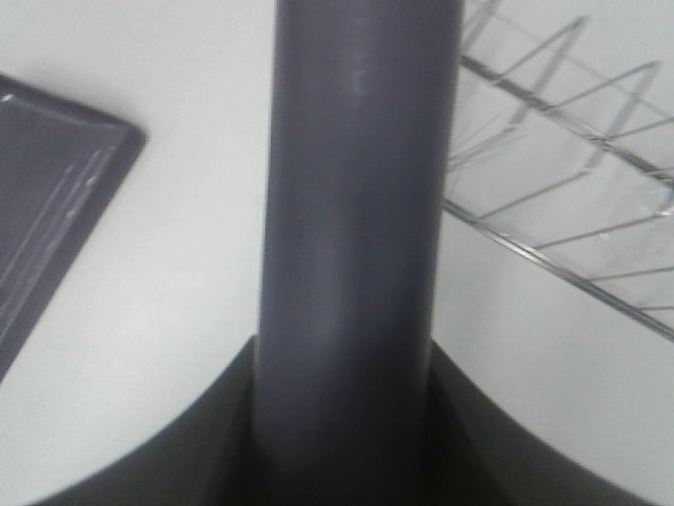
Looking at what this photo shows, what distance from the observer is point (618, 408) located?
0.305 metres

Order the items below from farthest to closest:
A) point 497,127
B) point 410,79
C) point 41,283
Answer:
point 497,127, point 41,283, point 410,79

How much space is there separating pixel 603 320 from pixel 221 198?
0.754 ft

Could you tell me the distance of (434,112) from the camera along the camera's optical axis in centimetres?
8.5

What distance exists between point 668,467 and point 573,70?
0.237m

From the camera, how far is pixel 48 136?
0.278 m

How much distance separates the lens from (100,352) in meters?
0.276

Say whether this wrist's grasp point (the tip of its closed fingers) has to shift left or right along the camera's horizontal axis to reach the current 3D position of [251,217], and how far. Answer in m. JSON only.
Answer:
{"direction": "left", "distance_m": 0.047}

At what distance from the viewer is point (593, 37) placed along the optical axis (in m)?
0.317

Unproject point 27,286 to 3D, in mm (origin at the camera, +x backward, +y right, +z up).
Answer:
(-273, -159, -26)

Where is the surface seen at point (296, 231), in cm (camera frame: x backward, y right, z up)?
(-8.4, -0.7, 0.1)

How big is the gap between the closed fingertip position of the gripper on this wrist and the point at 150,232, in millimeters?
193

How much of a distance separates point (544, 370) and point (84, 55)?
1.008 feet

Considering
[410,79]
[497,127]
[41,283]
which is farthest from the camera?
[497,127]

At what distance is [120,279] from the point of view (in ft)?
0.916

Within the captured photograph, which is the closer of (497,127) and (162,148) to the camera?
(162,148)

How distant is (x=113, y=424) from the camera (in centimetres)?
27.4

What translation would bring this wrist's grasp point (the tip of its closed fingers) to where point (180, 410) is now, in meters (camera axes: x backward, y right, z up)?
(-0.158, -0.082, -0.061)

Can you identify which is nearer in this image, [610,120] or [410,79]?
[410,79]

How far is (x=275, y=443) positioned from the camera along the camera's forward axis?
8.6cm

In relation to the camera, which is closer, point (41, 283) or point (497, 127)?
point (41, 283)

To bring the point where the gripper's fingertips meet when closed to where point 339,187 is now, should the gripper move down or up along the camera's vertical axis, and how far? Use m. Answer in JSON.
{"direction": "up", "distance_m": 0.039}

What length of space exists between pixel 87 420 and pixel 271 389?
0.753 ft

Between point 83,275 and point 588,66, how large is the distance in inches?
12.17

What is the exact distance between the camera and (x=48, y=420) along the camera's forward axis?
271mm

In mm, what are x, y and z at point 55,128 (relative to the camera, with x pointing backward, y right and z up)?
(-279, -148, 56)

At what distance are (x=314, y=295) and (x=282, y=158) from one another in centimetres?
2.3
